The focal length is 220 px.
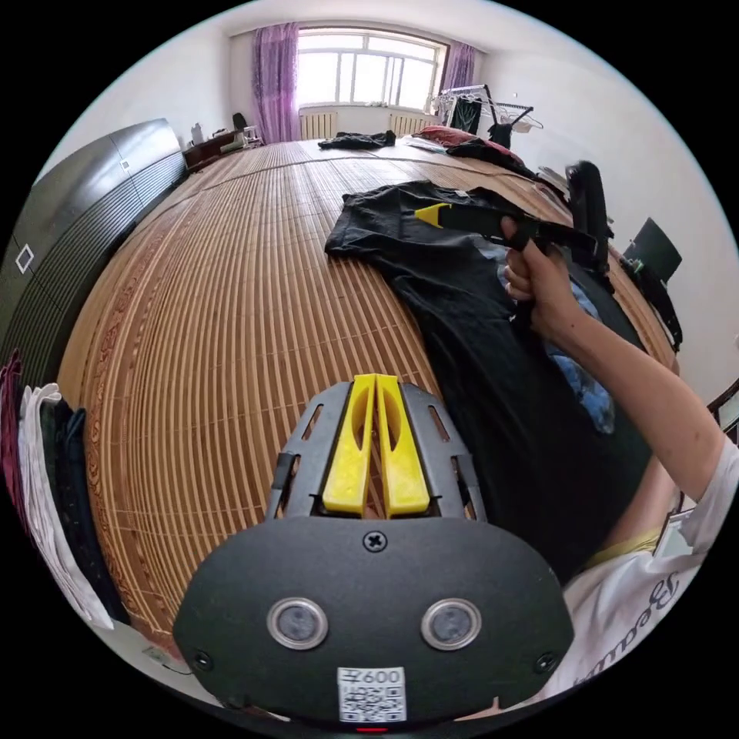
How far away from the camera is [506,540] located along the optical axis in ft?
0.14

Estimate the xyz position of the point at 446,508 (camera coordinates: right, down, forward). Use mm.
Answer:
(22, 41, 59)

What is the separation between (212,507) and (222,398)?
108 millimetres

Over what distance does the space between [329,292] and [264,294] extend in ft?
0.28

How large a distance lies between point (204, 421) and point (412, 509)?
214mm

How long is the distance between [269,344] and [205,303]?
0.14 metres

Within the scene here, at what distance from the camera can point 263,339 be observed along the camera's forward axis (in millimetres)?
218

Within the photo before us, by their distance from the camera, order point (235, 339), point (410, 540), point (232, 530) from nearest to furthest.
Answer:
1. point (410, 540)
2. point (232, 530)
3. point (235, 339)

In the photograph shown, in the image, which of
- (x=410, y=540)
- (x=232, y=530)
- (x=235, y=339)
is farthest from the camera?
(x=235, y=339)

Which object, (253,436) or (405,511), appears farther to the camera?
(253,436)

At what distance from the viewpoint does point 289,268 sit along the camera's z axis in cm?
26.7

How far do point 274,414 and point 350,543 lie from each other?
16.8cm

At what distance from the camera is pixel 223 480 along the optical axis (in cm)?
15.4

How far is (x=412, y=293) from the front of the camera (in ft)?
0.83

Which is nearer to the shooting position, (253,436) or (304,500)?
(304,500)

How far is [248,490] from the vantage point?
0.16 metres

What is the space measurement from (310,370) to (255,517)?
5.80 inches

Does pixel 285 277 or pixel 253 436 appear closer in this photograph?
pixel 253 436

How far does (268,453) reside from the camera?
173mm

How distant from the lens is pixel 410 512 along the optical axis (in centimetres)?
6.2

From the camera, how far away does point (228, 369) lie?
199mm

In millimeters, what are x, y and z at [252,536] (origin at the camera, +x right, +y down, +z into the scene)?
(-33, 43, 43)

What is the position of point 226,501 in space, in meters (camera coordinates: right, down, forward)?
(-0.132, 0.110, 0.147)
